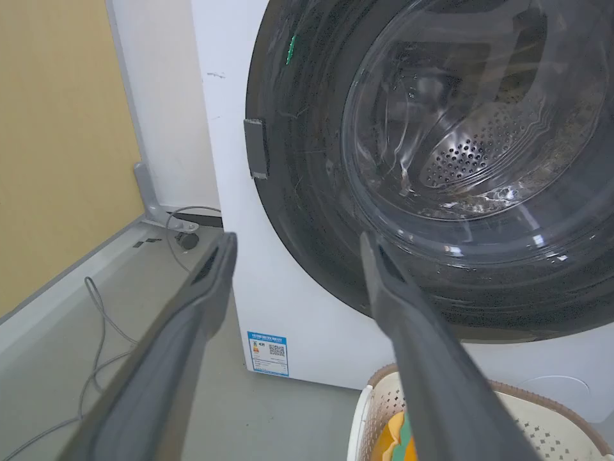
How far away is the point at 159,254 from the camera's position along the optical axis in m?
1.014

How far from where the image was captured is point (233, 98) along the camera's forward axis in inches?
13.15

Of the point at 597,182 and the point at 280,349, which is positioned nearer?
the point at 597,182

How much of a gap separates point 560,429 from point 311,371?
0.371 meters

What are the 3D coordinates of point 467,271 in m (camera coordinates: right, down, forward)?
(0.198, 0.051, 0.386)

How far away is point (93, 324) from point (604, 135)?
3.332 ft

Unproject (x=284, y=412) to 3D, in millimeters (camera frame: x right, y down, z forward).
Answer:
(-40, 331, 573)

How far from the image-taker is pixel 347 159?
1.222 feet

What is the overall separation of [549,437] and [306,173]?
0.490 meters

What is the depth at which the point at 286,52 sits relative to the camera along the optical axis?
281 mm

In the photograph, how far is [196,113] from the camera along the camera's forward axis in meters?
0.916

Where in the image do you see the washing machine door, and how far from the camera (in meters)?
[506, 148], 0.360 meters

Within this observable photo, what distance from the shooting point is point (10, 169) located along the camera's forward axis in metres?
0.637

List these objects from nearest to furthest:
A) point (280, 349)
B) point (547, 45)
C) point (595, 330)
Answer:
1. point (547, 45)
2. point (595, 330)
3. point (280, 349)

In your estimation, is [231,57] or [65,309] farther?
[65,309]

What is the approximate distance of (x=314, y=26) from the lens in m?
0.270

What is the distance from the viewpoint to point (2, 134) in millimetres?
607
